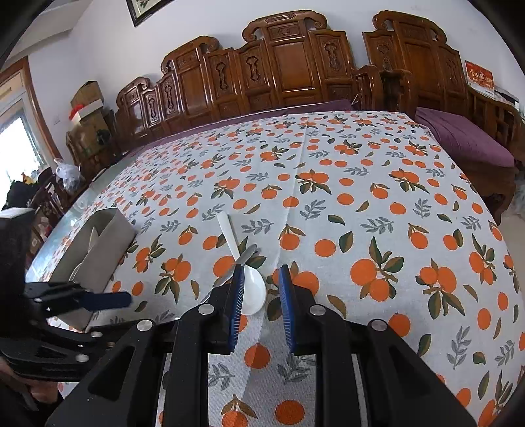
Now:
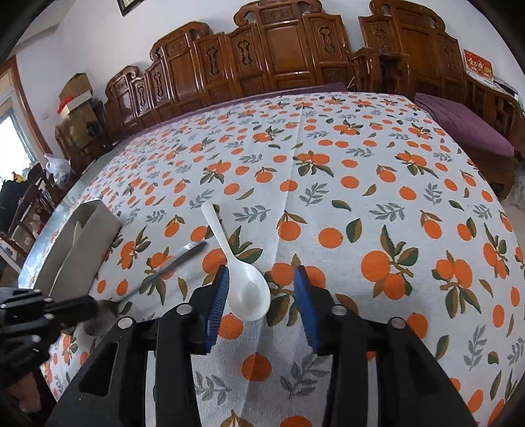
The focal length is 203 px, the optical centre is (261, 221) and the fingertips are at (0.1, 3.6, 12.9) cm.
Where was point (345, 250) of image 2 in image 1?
[337, 258]
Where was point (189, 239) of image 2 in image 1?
[201, 247]
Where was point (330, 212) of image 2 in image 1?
[326, 226]
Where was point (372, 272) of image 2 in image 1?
[360, 277]
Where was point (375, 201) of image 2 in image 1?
[367, 216]
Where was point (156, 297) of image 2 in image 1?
[170, 296]
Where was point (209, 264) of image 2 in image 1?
[219, 268]
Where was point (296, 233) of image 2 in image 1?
[296, 244]
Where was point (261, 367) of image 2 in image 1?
[261, 356]
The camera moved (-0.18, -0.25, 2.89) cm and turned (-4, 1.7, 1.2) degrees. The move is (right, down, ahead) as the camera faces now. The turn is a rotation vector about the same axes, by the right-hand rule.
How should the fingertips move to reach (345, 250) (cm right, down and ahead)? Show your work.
Same point in image 1: (337, 258)
Lens distortion: small
With the camera's turn undone = (337, 258) rotated by (4, -1.7, -1.2) degrees = (330, 242)
Disparity in x = 330 - 345 = -15 px
Pixels from centre = 330 - 261 = 69 px
Depth = (focal length * move right - pixels from centre * move ahead) / disparity = (203 * (-0.18) - 69 * 2.89) / (-15) = (-36.54 - 199.41) / (-15) = -235.95 / (-15) = 15.7 cm
Right of the camera ≈ 7.0 cm
Down from the camera ≈ 2.4 cm
From the fingertips = (right, down, depth) - fingertips = (7.0, 2.4, 15.7) - (0.1, 3.6, 12.9) = (6.9, -1.2, 2.8) cm
Between the fingers? no
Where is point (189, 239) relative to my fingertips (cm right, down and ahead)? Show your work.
Same point in image 1: (201, 247)
Lens distortion: small
With the camera's turn undone = (201, 247) rotated by (4, -1.7, -1.2) degrees = (195, 234)
Disparity in x = 195 - 189 = 6 px, too small to triangulate
Estimated depth ≈ 20.6 cm
Right of the camera ≈ -7.7 cm
Down from the camera ≈ 1.9 cm
From the fingertips = (right, down, depth) - fingertips = (-7.7, 1.9, 20.6) - (0.1, 3.6, 12.9) = (-7.8, -1.7, 7.7) cm
Between the fingers? no
